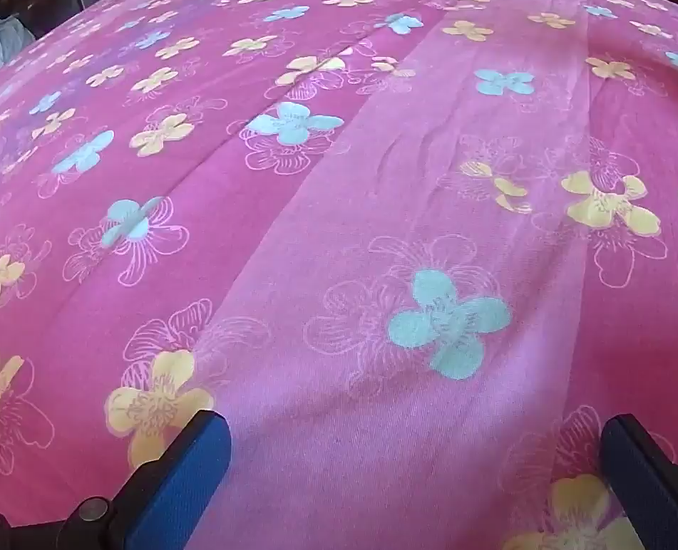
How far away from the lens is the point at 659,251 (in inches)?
5.24

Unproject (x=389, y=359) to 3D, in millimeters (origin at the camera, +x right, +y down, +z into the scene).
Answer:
(14, 24, 124)

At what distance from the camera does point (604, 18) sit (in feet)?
0.989

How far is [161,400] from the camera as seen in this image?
0.413 feet

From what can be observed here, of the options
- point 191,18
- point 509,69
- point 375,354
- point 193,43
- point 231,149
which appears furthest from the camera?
point 191,18

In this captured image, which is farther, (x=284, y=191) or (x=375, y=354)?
(x=284, y=191)

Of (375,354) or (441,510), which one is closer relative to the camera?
(441,510)

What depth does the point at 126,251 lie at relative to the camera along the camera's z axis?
17.0cm

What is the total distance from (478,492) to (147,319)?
0.121 metres

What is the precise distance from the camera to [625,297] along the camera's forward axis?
124 millimetres

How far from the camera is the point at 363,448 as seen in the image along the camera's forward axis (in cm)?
10.9

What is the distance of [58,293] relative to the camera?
163 millimetres

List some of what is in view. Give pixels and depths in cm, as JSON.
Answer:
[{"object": "pink flowered cloth", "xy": [351, 177], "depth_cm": 17.7}]

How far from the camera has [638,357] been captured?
4.33 inches

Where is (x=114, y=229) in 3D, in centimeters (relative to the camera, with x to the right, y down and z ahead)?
(-10.3, -2.2, 18.1)

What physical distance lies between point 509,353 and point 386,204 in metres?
0.074

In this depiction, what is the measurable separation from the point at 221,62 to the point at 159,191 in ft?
0.475

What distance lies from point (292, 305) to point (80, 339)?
8.6 centimetres
